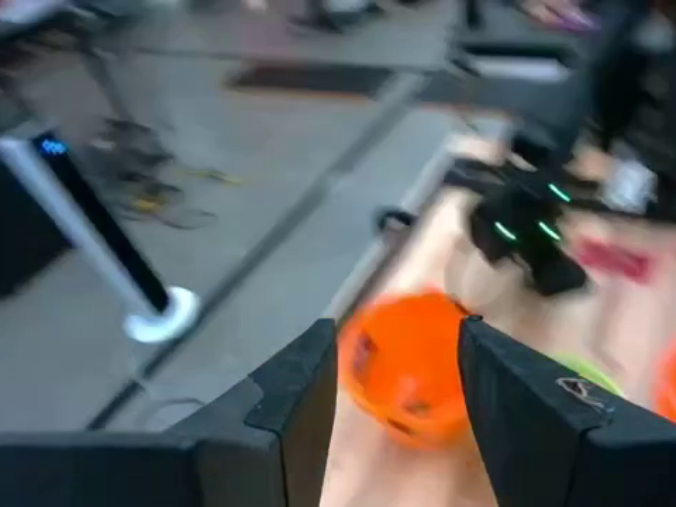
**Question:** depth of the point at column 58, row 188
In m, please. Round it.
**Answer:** Around 1.39 meters.

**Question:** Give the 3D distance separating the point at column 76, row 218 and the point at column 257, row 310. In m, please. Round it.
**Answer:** Straight line: 0.76 meters.

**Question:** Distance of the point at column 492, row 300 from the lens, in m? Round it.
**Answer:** Somewhere near 0.67 meters.

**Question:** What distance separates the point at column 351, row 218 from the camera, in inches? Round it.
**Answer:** Around 88 inches.

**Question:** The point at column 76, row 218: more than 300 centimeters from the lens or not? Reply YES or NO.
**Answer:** NO

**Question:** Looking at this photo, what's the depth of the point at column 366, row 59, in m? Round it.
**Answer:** The depth is 3.63 meters.

